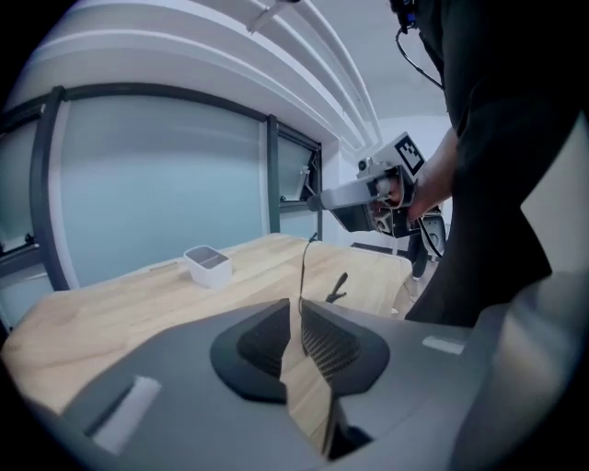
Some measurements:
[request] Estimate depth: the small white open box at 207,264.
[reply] 0.4 metres
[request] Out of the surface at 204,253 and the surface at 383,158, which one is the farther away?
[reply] the surface at 204,253
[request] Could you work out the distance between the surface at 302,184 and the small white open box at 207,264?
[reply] 1.8 metres
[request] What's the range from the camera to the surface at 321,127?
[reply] 1.4 metres
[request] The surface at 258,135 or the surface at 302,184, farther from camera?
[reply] the surface at 302,184
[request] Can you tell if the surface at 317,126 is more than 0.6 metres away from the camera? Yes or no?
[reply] yes
